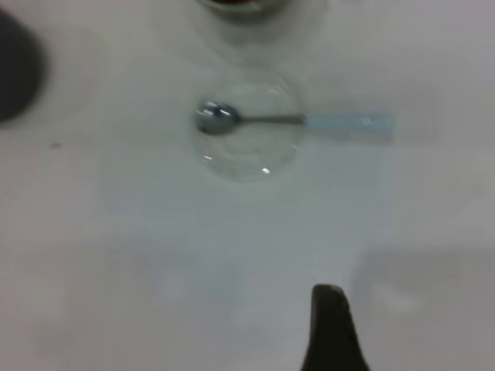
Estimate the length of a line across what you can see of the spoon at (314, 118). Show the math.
True size ≈ 14.6 cm
Opposite edges: (196, 118), (393, 119)
Size in the image = √((393 - 196)² + (119 - 118)²) = 197 px
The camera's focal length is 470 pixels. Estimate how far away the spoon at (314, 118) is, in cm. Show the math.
Depth = focal length · true size / size in the image = 470 · 14.6 / 197 = 34.8 cm
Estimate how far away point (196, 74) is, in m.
0.372
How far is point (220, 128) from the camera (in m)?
0.360
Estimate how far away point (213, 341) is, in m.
0.333
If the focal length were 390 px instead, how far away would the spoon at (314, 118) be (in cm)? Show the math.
Depth = focal length · true size / size in the image = 390 · 14.6 / 197 = 28.9 cm
